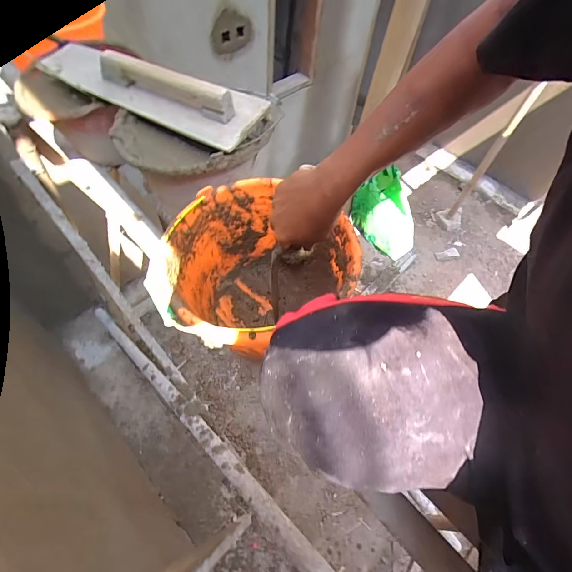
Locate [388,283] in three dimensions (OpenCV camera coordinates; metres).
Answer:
(0.799, -0.016, 2.719)

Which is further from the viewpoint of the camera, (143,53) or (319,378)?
(143,53)

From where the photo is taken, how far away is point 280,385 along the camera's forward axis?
224 millimetres

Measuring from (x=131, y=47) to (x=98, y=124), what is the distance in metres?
1.639

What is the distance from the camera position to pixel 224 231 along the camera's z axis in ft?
2.118

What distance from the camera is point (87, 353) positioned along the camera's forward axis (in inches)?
93.23

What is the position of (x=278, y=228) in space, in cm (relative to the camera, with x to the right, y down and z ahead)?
(-0.9, -7.7, 46.3)

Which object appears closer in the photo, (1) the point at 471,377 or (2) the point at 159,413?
(1) the point at 471,377

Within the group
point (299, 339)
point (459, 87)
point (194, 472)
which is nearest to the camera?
point (299, 339)

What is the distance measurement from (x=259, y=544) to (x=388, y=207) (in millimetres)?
1881

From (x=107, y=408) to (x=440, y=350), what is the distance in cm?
234.7

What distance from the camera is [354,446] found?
19.7cm

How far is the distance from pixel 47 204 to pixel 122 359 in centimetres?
136.8

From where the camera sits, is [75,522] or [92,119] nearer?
[92,119]

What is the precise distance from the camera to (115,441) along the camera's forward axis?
1.987 metres

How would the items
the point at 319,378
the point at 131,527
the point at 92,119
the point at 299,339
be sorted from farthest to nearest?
the point at 131,527
the point at 92,119
the point at 299,339
the point at 319,378

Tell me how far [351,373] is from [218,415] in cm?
219.7

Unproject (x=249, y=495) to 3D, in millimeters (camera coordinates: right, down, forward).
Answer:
(-99, 566, 945)

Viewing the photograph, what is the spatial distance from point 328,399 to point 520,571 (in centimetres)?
25.3

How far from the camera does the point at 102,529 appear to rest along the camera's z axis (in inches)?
37.20

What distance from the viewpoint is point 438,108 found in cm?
36.5

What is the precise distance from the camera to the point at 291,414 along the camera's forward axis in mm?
215

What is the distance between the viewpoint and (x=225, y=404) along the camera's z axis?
2248mm
